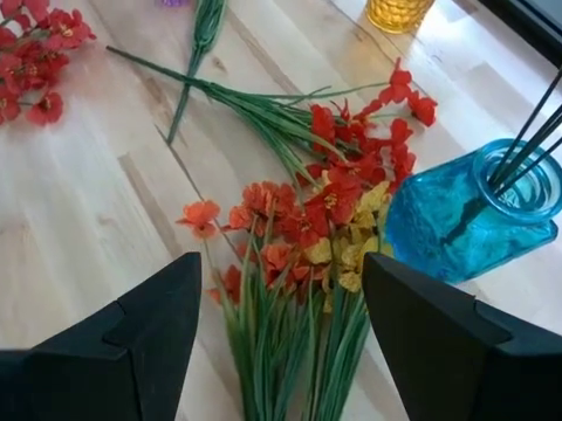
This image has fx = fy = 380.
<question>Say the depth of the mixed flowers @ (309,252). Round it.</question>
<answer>26 centimetres</answer>
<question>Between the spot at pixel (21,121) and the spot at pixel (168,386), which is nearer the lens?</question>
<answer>the spot at pixel (168,386)</answer>
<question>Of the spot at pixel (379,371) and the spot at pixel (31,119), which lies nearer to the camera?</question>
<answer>the spot at pixel (379,371)</answer>
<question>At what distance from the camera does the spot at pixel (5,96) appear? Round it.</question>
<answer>32 centimetres</answer>
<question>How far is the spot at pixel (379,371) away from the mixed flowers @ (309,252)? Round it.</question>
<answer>10 centimetres</answer>
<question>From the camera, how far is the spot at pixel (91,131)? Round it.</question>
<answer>33 centimetres</answer>
